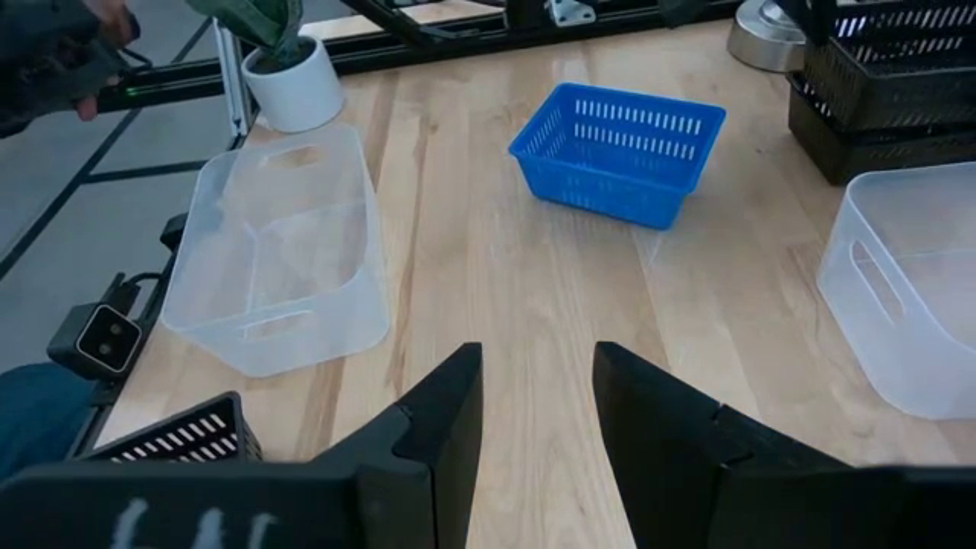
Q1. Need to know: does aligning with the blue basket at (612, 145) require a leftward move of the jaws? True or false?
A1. false

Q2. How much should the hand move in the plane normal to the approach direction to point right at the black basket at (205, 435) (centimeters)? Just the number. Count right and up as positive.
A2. (-19.2, -14.9)

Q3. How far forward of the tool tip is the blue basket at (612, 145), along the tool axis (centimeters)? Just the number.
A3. 39.6

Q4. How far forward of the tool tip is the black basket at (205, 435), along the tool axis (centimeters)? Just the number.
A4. 16.1

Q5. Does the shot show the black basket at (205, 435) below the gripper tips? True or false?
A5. true

